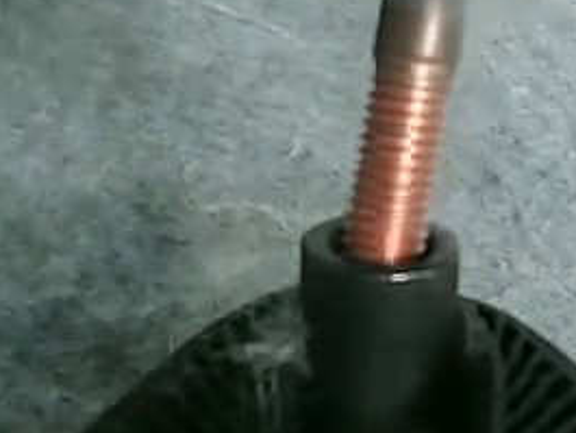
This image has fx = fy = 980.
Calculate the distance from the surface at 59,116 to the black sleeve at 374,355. around 0.163 m
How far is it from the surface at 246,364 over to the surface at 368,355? around 0.013 m
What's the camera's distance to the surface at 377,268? around 0.103 m
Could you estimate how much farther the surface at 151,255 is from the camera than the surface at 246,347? around 0.126 m
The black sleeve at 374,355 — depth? around 0.103 m
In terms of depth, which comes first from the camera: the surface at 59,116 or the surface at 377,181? the surface at 377,181
